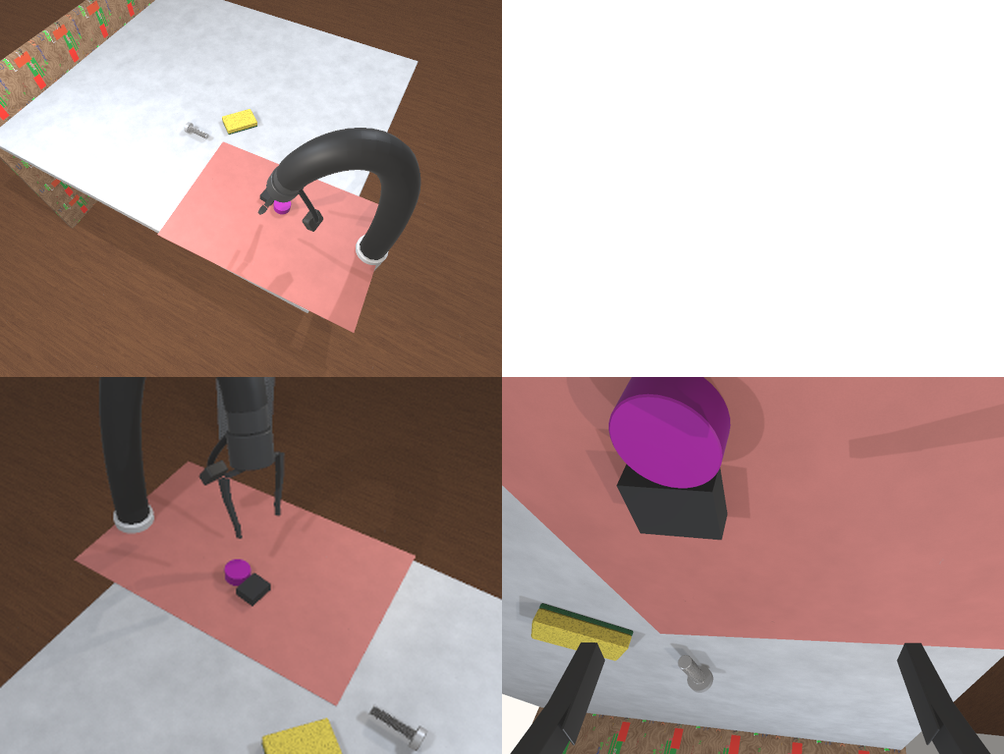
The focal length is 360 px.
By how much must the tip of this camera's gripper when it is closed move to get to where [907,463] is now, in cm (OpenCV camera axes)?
(8.2, -8.3, 6.5)

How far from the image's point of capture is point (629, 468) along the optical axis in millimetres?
210

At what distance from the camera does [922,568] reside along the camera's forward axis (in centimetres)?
26.8

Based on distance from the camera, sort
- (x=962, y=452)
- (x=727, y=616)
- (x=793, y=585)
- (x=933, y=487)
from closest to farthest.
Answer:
(x=962, y=452) → (x=933, y=487) → (x=793, y=585) → (x=727, y=616)

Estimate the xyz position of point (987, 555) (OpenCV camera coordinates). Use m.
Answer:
(0.158, -0.007, 0.245)

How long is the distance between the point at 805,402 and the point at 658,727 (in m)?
1.179

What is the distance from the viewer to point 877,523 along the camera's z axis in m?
0.233

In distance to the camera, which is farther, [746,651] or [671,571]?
[746,651]

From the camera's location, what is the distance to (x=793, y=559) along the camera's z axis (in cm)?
28.0

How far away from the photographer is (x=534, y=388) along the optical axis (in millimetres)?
183

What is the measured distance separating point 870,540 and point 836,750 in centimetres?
94.6

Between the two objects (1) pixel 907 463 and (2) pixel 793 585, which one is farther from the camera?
(2) pixel 793 585

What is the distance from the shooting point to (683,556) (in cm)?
29.8

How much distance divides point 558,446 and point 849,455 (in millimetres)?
167

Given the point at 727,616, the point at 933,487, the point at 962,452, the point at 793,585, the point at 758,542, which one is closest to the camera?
the point at 962,452

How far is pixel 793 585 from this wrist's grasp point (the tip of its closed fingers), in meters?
0.192

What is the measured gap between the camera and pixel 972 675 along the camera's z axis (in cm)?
44.4

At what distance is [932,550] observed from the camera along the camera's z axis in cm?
24.9

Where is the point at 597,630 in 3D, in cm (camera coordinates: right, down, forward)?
(-19.1, 8.1, 44.7)

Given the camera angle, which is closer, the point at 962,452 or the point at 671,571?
the point at 962,452

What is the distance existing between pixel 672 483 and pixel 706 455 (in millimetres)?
29

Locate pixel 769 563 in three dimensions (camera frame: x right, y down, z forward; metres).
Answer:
(0.013, -0.002, 0.290)

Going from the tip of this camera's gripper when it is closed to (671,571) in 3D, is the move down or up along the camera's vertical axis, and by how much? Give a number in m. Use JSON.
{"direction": "up", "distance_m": 0.025}

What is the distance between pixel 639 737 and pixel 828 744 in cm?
57.6

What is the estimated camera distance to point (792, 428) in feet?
0.598

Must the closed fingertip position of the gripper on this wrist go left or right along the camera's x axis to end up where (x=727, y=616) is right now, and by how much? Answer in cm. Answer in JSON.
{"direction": "left", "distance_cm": 2.7}

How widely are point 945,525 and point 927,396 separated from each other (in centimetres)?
9.4
